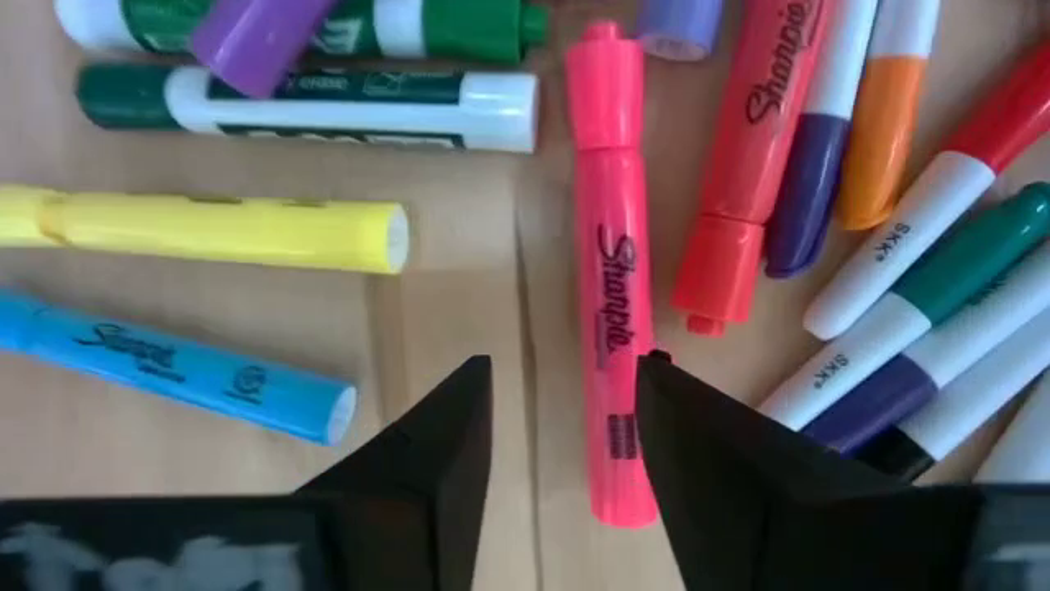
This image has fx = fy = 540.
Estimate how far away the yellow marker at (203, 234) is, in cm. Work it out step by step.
Physical size ≈ 1.5 cm
Endpoints: (203, 258), (205, 199)
Size in pixels = √((205 − 203)² + (258 − 199)²) = 59 px
Distance from the camera = focal length × physical size ÷ size in pixels = 540 × 1.5 ÷ 59 = 13.7 cm
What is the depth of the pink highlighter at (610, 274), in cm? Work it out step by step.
Physical size ≈ 1.6 cm
Endpoints: (580, 276), (649, 273)
Size in pixels = √((649 − 580)² + (276 − 273)²) = 69 px
Distance from the camera = focal length × physical size ÷ size in pixels = 540 × 1.6 ÷ 69 = 12.5 cm
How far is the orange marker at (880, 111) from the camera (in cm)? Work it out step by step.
Physical size ≈ 1.3 cm
Endpoints: (856, 106), (912, 119)
Size in pixels = √((912 − 856)² + (119 − 106)²) = 57 px
Distance from the camera = focal length × physical size ÷ size in pixels = 540 × 1.3 ÷ 57 = 12.3 cm
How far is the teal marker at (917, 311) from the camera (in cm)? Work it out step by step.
Physical size ≈ 1.3 cm
Endpoints: (894, 285), (930, 326)
Size in pixels = √((930 − 894)² + (326 − 285)²) = 55 px
Distance from the camera = focal length × physical size ÷ size in pixels = 540 × 1.3 ÷ 55 = 12.8 cm
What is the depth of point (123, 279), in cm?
16.1
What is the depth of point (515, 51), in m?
0.127
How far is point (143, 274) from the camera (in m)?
0.160
